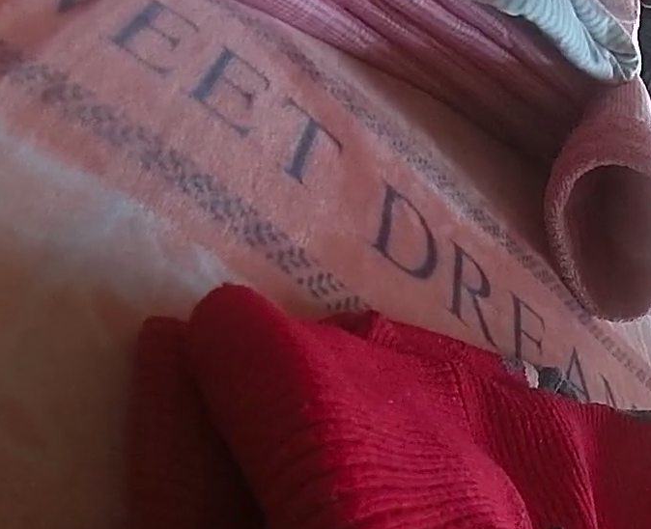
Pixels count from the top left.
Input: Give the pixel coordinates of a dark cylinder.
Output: Dark cylinder not visible.
Input: What's the camera depth reading for the pink knitted cuff?
Output: About 30.1 centimetres.
Input: Does the photo show a red knit sweater? Yes or no?
Output: Yes.
Input: Which has the lower depth value, the point at (x=47, y=230) or the point at (x=189, y=240)?
Output: The point at (x=47, y=230).
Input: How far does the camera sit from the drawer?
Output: No drawer in view.
